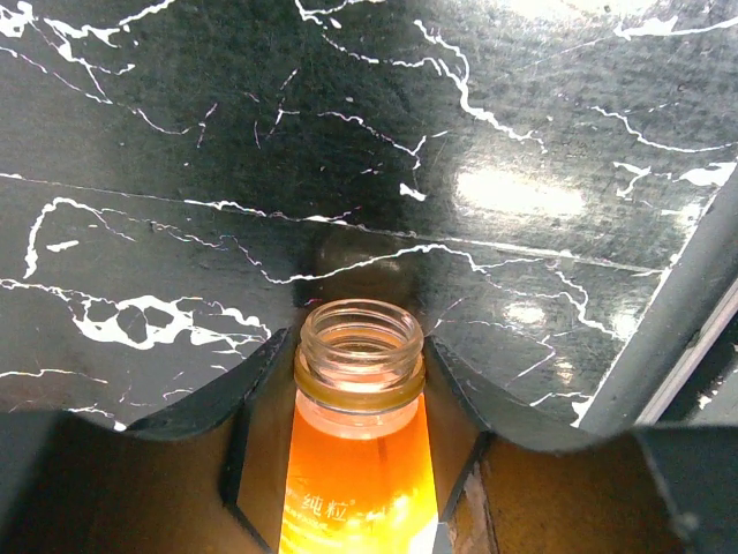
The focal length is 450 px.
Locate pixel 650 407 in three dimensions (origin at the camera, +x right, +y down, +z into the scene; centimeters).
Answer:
(12.1, 5.5, 19.3)

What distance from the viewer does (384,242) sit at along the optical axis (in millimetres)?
144

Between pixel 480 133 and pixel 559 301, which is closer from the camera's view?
pixel 480 133

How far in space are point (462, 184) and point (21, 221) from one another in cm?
13.9

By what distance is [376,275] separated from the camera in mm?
151

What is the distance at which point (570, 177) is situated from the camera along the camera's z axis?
0.131 meters

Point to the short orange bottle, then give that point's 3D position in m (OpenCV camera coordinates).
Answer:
(358, 462), at (-0.003, 0.050, 0.124)

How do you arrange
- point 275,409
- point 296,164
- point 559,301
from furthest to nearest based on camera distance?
point 559,301 → point 296,164 → point 275,409

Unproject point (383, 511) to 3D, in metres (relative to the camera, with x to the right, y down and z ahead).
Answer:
(0.003, 0.062, 0.121)

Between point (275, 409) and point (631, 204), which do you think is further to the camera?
point (631, 204)

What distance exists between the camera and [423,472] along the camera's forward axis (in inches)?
5.02

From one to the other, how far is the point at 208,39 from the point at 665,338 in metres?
0.184

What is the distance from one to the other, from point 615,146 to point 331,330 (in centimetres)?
9.9

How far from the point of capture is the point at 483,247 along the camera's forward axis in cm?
14.4

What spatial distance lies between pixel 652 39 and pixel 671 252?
0.219 ft

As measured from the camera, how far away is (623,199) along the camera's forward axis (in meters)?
0.135

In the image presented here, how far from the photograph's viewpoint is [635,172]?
13.0 cm

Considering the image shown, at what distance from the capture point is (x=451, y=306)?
157mm
